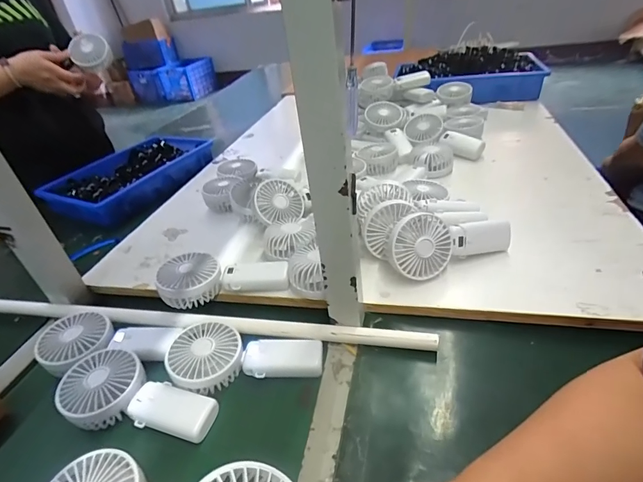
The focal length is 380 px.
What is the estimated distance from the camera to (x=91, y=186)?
2.852 ft

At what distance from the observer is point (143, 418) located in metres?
0.40

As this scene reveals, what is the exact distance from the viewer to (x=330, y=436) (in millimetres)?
379

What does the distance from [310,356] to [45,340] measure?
341 mm

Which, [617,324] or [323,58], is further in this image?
[617,324]

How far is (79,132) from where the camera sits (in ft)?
3.28

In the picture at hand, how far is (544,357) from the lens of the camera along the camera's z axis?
16.53 inches

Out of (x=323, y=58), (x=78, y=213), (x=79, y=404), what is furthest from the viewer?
(x=78, y=213)

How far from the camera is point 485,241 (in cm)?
51.5

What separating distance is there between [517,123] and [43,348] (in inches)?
41.09

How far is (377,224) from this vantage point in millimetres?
521

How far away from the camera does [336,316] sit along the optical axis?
1.511ft

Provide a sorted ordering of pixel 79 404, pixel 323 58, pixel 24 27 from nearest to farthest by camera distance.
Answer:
pixel 323 58 → pixel 79 404 → pixel 24 27

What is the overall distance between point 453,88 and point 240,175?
60.8 cm

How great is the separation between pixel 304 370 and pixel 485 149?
2.018 feet

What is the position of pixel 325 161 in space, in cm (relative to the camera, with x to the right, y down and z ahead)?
(0.4, -7.1, 33.9)

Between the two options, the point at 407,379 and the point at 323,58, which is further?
the point at 407,379

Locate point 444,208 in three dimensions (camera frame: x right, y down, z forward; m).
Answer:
(0.185, -0.049, 0.566)

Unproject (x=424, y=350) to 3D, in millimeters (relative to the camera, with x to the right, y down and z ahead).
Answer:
(119, 126, 434)

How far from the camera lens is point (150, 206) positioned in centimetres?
86.0

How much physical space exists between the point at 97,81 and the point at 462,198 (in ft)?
2.85

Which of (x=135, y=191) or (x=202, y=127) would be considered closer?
(x=135, y=191)

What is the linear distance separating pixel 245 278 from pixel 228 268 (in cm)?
3.1
